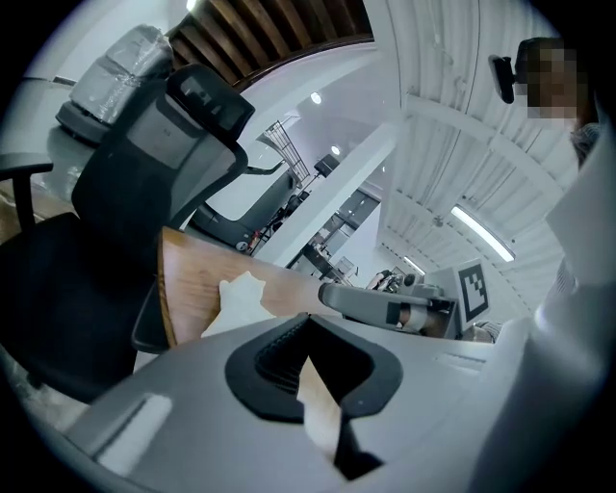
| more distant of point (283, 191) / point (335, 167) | point (335, 167) |
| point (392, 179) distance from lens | 2.31 meters |
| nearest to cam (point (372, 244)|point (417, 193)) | point (417, 193) |
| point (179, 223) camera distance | 0.39 meters |
